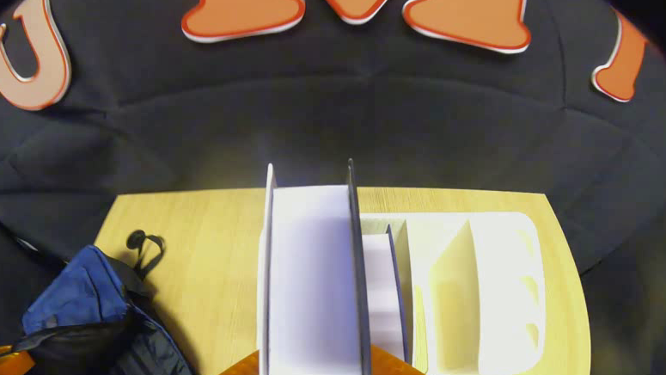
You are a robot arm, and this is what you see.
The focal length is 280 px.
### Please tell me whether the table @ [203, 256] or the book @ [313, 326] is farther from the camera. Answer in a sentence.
Ranking the table @ [203, 256] and the book @ [313, 326] by depth, the farther comes out as the table.

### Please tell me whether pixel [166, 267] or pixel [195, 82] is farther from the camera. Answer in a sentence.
Ranking pixel [166, 267] and pixel [195, 82] by depth, the farther comes out as pixel [166, 267].

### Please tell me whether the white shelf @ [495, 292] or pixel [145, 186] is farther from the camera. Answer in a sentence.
Ranking the white shelf @ [495, 292] and pixel [145, 186] by depth, the farther comes out as pixel [145, 186].

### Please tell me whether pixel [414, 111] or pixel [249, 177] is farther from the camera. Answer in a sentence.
Ranking pixel [414, 111] and pixel [249, 177] by depth, the farther comes out as pixel [249, 177].

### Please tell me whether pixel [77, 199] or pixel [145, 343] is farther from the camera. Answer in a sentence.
Ranking pixel [77, 199] and pixel [145, 343] by depth, the farther comes out as pixel [77, 199].

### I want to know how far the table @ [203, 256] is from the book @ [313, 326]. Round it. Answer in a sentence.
As the crow flies, the table @ [203, 256] to the book @ [313, 326] is 44 cm.

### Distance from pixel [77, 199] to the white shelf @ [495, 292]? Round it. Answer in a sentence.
The segment joining the white shelf @ [495, 292] and pixel [77, 199] has a length of 92 cm.

